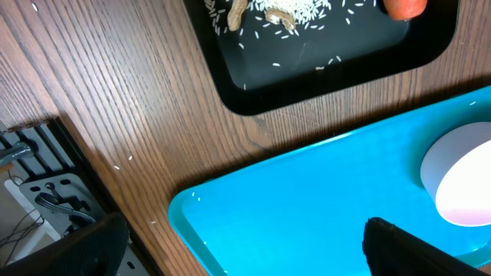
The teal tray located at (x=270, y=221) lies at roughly 33.1 cm from the camera.
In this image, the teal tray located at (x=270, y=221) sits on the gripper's right.
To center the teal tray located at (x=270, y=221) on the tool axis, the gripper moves 3.2 cm right and 17.2 cm down.
